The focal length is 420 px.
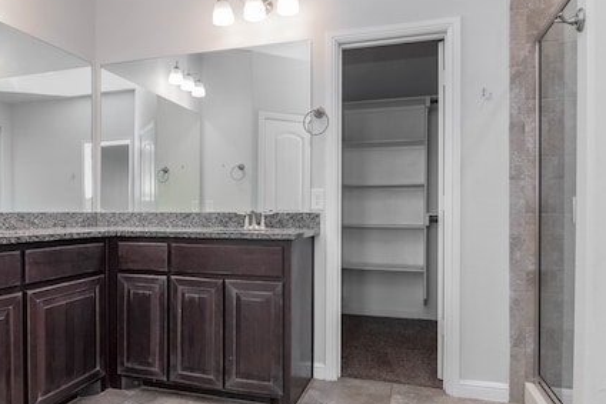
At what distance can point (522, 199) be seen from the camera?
2374 millimetres

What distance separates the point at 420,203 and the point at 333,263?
1.98 metres

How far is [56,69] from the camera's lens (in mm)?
2676

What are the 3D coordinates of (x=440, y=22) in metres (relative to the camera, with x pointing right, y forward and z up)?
(0.76, 2.46, 1.00)

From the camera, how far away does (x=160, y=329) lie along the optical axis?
220cm

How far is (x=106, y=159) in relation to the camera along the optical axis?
115 inches

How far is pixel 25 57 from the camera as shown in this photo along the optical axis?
246 centimetres

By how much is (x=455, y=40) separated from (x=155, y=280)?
6.91ft

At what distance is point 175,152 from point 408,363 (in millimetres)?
2137

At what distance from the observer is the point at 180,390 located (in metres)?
2.26

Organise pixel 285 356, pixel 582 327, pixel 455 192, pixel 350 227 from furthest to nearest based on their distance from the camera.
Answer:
pixel 350 227, pixel 455 192, pixel 285 356, pixel 582 327

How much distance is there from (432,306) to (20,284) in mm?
3579

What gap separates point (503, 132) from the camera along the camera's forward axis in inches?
94.2

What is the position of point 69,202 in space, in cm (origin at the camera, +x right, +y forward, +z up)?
(-157, 273, 0)

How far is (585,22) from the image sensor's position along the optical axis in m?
1.35

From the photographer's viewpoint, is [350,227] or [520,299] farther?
[350,227]

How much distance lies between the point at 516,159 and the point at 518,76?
439mm

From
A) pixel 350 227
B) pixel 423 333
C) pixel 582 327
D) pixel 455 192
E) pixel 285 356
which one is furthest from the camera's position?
pixel 350 227

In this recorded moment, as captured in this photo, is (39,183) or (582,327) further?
(39,183)

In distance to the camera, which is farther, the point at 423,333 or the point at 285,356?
the point at 423,333

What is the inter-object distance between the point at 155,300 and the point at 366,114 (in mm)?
3012

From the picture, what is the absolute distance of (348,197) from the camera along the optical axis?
4.43m

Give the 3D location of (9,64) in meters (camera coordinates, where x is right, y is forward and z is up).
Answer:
(-1.71, 2.36, 0.80)
